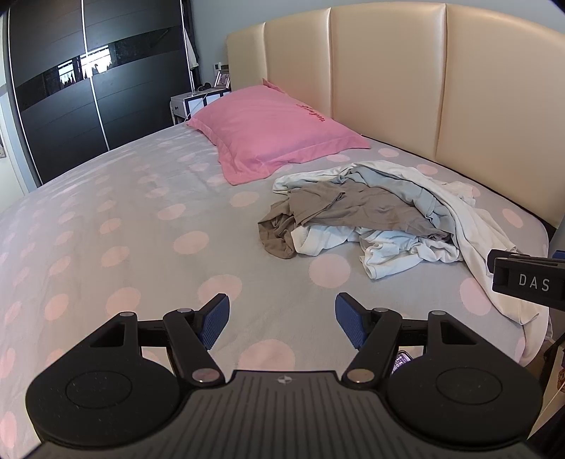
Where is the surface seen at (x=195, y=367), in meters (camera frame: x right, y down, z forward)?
(-0.024, 0.037, 0.062)

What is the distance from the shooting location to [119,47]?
1.496m

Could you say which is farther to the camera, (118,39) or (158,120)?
(158,120)

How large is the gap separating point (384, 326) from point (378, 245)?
0.352 metres

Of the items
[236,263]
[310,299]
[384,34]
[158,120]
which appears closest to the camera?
[310,299]

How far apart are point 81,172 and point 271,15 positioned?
4.188 ft

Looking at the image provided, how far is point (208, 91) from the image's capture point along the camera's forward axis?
1632mm

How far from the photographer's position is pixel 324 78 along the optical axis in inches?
35.10

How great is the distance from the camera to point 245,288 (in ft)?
1.334

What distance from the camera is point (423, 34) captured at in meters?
0.501

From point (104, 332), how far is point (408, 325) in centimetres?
11.2

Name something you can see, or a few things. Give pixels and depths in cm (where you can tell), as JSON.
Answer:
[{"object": "pink pillow", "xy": [275, 138], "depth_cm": 77.7}, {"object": "dark wardrobe", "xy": [71, 88]}, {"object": "bedside table", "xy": [198, 102], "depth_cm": 158.5}, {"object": "taupe garment", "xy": [353, 208], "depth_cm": 43.4}]

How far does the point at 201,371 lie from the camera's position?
0.197 feet

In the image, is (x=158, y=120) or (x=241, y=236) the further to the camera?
(x=158, y=120)

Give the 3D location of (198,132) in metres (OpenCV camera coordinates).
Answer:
(-0.415, -0.489, 1.174)

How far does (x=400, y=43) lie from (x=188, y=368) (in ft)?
2.908

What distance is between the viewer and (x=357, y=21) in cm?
63.0

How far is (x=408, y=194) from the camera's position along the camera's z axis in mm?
413
